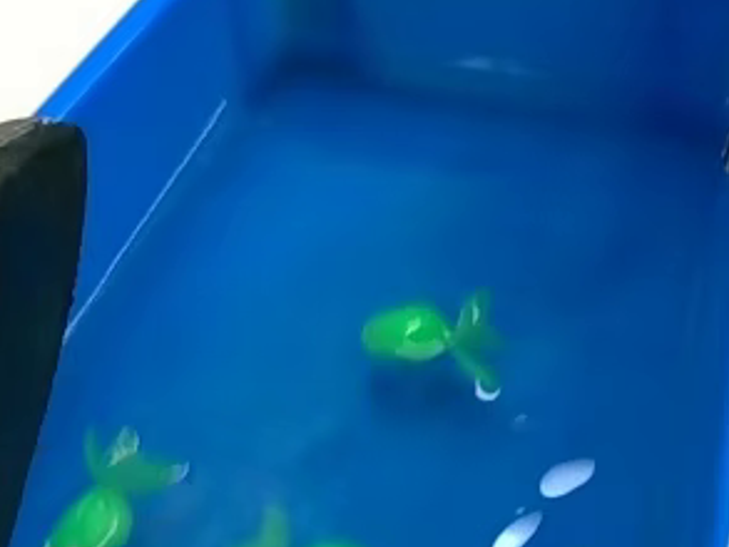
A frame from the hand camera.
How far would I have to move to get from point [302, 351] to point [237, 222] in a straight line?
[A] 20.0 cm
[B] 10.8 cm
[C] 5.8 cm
[C]
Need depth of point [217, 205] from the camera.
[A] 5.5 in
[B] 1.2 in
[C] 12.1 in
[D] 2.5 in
[C]
